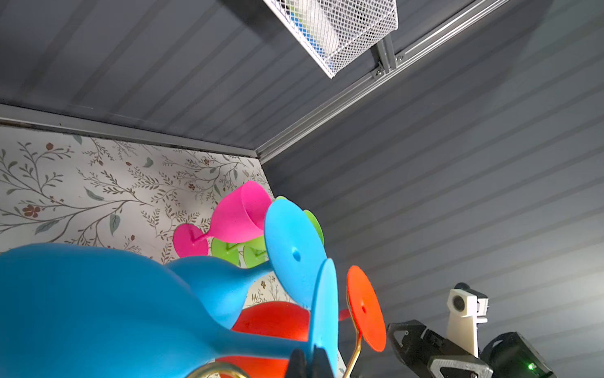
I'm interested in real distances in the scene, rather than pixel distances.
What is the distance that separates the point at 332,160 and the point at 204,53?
0.480 metres

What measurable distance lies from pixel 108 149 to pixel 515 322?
0.940 metres

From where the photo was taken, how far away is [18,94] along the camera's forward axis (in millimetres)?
378

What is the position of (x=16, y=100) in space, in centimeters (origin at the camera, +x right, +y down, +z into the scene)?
(-38.4, -11.0, 38.5)

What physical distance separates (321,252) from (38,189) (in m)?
0.370

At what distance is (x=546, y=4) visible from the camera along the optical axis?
2.083ft

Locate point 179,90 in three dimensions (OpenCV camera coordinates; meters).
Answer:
(-0.218, -0.163, 0.504)

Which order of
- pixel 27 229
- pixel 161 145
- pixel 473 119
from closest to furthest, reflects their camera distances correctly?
pixel 27 229, pixel 161 145, pixel 473 119

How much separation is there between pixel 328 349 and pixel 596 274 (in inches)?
32.13

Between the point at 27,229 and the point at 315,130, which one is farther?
the point at 315,130

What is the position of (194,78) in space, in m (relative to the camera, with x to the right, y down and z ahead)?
(-0.186, -0.179, 0.495)

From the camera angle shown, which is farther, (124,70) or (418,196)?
(418,196)

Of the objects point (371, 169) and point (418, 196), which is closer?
point (418, 196)

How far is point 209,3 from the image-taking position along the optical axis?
1.243ft

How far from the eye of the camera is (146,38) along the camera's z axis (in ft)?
1.264

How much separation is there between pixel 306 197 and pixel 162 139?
44.5cm

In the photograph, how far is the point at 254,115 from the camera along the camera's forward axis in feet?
2.312

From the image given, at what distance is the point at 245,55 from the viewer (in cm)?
50.0

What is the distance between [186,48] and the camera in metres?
0.430

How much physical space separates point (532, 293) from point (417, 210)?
0.320m

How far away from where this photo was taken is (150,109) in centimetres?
51.7

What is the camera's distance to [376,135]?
78.9cm

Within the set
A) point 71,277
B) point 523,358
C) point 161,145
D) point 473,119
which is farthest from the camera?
point 473,119
